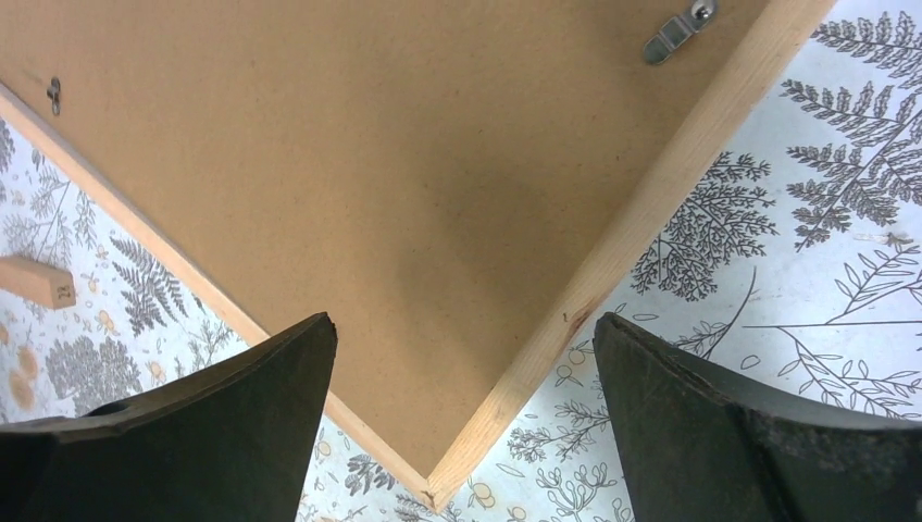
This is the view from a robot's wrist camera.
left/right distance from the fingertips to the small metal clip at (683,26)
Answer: Right 6.9 centimetres
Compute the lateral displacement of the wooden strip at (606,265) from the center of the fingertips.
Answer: Right 5.2 centimetres
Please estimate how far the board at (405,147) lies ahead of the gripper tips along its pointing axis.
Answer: 8.1 centimetres
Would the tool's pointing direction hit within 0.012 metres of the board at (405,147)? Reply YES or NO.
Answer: NO
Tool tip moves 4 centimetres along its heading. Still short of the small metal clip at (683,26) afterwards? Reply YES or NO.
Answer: YES
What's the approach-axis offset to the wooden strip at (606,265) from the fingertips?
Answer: 2.8 centimetres
